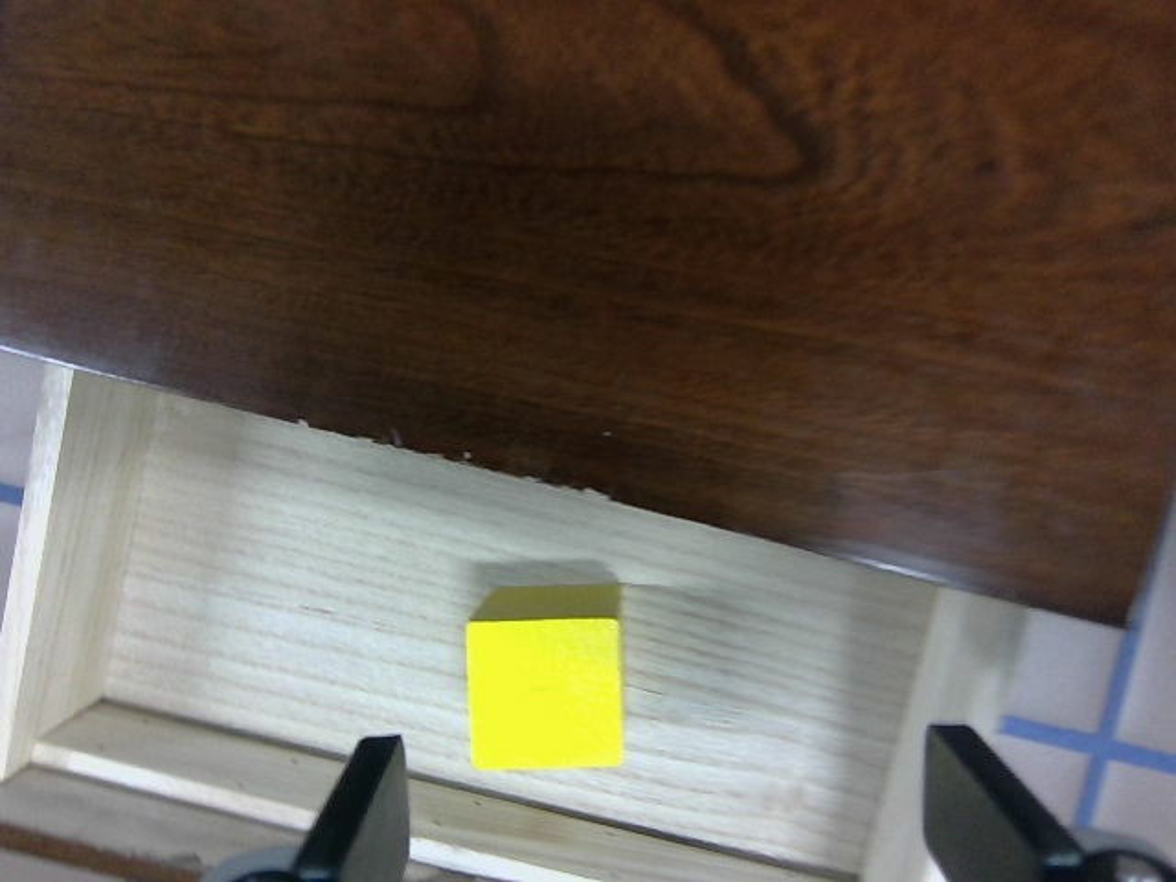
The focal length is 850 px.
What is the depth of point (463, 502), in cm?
32.0
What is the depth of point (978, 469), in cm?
22.6
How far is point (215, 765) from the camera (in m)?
0.31
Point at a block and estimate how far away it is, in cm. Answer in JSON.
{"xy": [544, 675], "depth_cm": 27.2}
